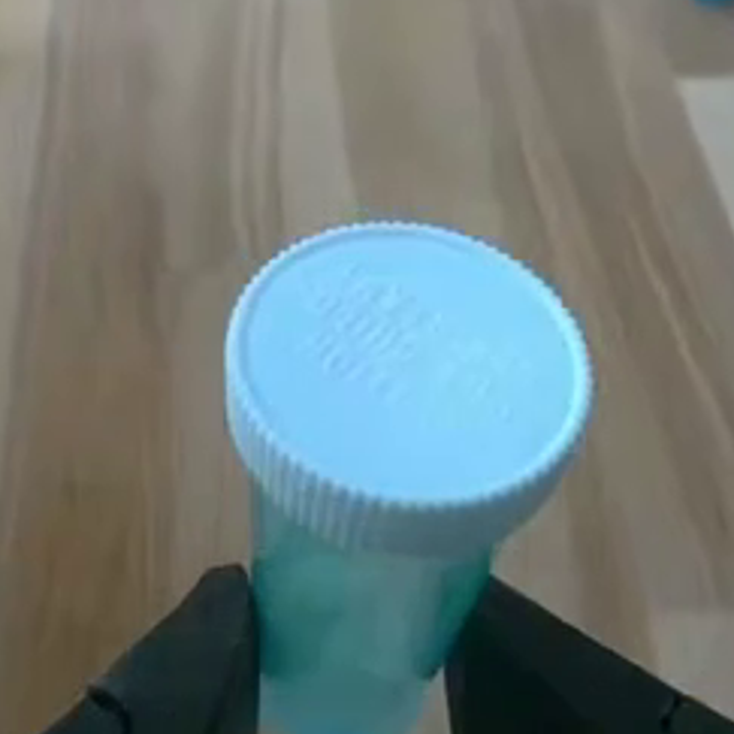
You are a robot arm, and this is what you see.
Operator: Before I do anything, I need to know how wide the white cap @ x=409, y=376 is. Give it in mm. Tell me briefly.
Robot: Side to side, the width of the white cap @ x=409, y=376 is about 26 mm.
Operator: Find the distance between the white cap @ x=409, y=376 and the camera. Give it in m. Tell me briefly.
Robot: From where the picture was taken, the white cap @ x=409, y=376 is about 0.07 m away.
